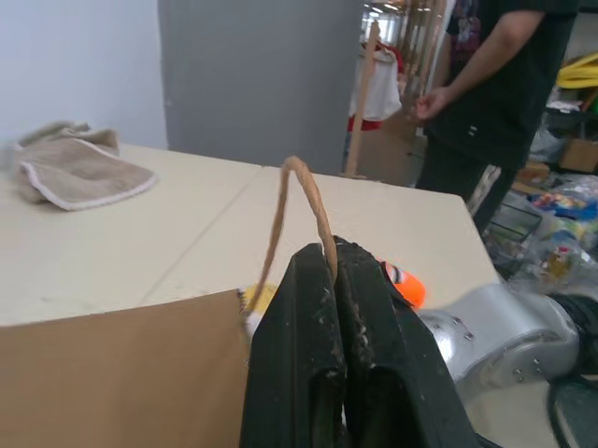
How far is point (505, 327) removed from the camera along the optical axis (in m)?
0.245

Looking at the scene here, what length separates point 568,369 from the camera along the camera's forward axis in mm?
259

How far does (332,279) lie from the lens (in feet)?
0.247

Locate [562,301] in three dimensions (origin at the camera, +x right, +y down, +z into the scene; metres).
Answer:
(0.188, 0.054, 0.266)

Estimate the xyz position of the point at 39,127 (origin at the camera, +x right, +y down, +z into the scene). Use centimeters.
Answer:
(-51.9, -19.7, 74.9)

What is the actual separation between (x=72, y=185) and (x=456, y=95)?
3.117 ft

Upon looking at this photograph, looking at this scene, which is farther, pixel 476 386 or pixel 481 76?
pixel 481 76

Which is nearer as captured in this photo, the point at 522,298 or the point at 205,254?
the point at 522,298

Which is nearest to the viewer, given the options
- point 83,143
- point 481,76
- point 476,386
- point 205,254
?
point 476,386

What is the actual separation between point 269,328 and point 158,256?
45.8 centimetres

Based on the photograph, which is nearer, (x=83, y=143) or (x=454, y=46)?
(x=83, y=143)

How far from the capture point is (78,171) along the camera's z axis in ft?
2.145

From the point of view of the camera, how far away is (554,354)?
0.248 metres

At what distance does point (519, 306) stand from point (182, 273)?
0.358 meters

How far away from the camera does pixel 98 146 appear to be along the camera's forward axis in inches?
30.84

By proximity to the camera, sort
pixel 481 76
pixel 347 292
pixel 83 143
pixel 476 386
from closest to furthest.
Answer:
pixel 347 292 → pixel 476 386 → pixel 83 143 → pixel 481 76

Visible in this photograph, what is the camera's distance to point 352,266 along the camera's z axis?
0.077 metres

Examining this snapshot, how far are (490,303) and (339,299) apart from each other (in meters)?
0.232

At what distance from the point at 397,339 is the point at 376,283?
1.4 cm

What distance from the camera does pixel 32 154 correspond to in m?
0.644

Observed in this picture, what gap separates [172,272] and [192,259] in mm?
33

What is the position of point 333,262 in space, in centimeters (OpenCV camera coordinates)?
(0.7, 0.8, 7.8)

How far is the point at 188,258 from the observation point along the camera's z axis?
491 millimetres
